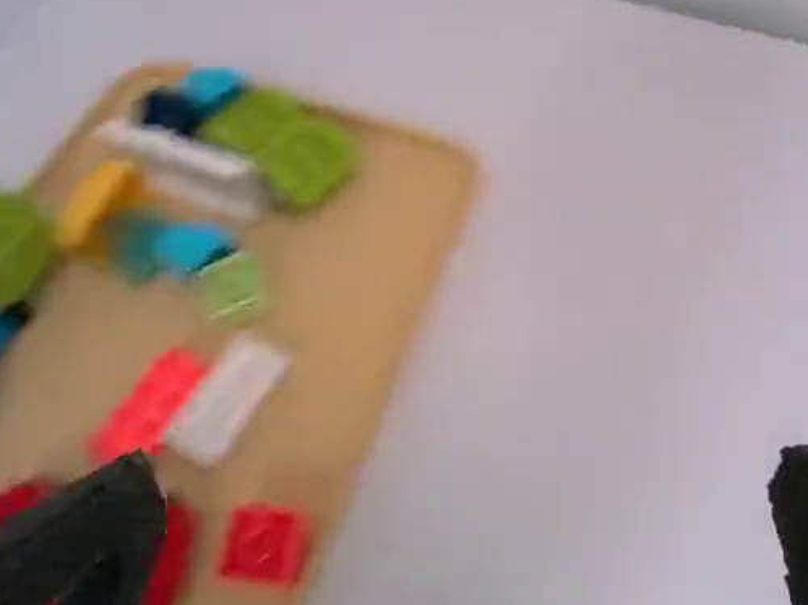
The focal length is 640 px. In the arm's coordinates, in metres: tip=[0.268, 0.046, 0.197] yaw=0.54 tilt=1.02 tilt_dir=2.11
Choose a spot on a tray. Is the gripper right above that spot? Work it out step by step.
Tray: at (359, 330)
Where the gripper would land: (466, 599)
Gap right in the image ≈ -0.061 m
Gap up in the image ≈ 0.134 m
Image right, in the arm's axes = (cos(yaw), sin(yaw)) = (cos(0.54), sin(0.54)) = (0.858, 0.514)
Image up, in the arm's axes = (-sin(yaw), cos(yaw)) = (-0.514, 0.858)
Move = gap right × image right + gap up × image up = -0.061 × (0.858, 0.514) + 0.134 × (-0.514, 0.858) = (-0.121, 0.084) m
New position = tip + move = (0.268, 0.046) + (-0.121, 0.084) = (0.147, 0.130) m
Length of the move = √((-0.121)² + 0.084²) = 0.147 m
Lined up (within 0.02 m)? 0.147 ≥ 0.02, so no
